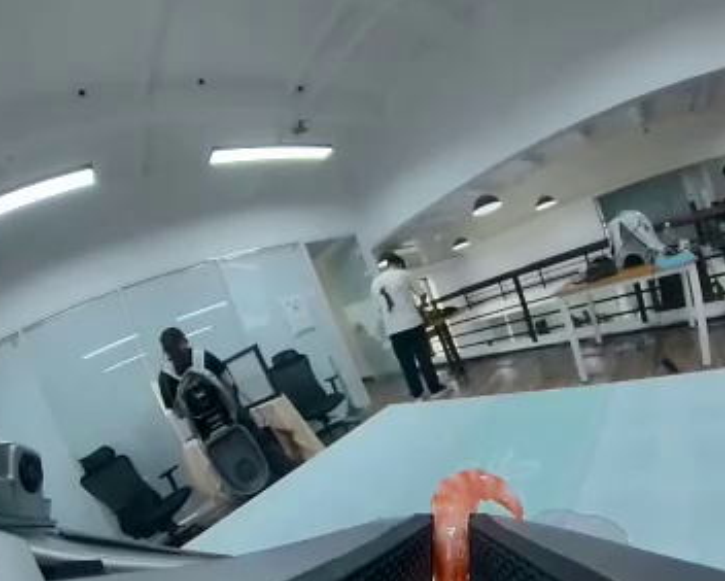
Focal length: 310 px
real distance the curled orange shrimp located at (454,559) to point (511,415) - 51.7 cm
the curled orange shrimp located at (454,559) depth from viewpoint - 7.7 cm
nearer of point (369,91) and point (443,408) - point (443,408)
